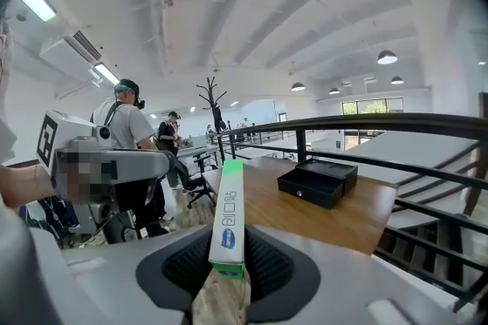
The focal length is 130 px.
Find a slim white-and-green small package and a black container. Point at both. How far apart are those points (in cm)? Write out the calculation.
Slim white-and-green small package: pixel (226, 256), depth ≈ 7.8 cm
Black container: pixel (303, 188), depth ≈ 43.1 cm
Difference across the image ≈ 25.0 cm
Depth difference = 43.1 − 7.8 = 35.3 cm
Total distance = √(difference across the image² + depth difference²) = √(25.0² + 35.3²) = 43.3 cm
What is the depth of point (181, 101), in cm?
412.8
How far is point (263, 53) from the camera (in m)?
3.610
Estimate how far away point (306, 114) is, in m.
5.242
